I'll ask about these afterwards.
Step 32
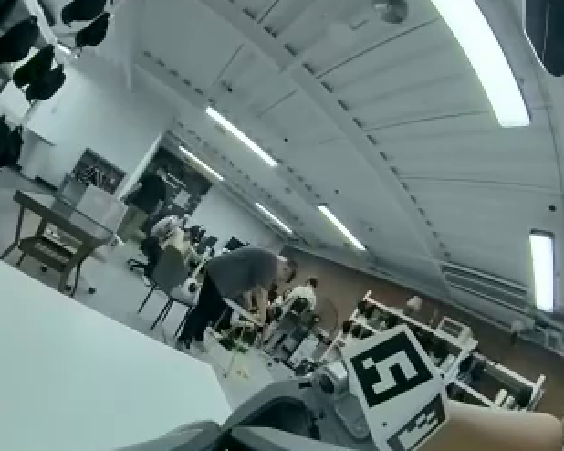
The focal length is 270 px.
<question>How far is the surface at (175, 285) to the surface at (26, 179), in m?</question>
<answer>3.74</answer>
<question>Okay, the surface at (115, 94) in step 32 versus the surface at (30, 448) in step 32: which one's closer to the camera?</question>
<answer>surface at (30, 448) in step 32</answer>
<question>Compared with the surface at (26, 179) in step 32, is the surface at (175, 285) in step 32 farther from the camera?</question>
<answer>No.</answer>
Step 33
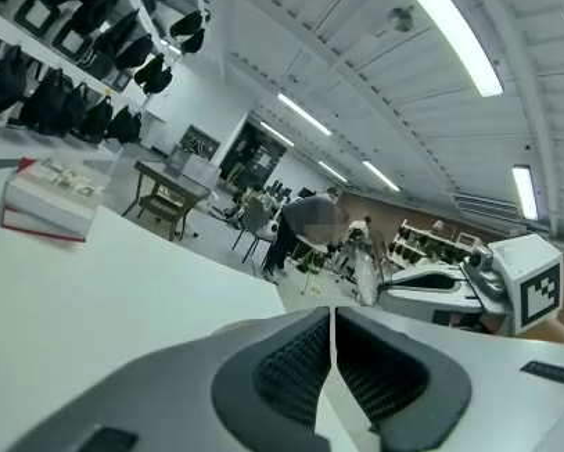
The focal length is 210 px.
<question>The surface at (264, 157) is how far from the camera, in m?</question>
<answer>4.56</answer>
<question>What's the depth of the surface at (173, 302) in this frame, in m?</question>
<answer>0.39</answer>
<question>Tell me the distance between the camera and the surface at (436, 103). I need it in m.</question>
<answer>1.76</answer>
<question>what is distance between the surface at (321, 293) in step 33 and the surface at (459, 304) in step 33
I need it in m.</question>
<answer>3.18</answer>
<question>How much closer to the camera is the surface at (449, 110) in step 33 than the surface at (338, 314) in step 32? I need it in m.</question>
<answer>2.81</answer>
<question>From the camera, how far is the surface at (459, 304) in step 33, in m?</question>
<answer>0.15</answer>
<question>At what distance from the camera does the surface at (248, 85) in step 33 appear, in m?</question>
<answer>4.31</answer>
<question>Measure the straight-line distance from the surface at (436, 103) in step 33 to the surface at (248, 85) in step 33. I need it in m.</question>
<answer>4.09</answer>
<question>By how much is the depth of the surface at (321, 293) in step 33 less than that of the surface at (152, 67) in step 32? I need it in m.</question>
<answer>0.58</answer>
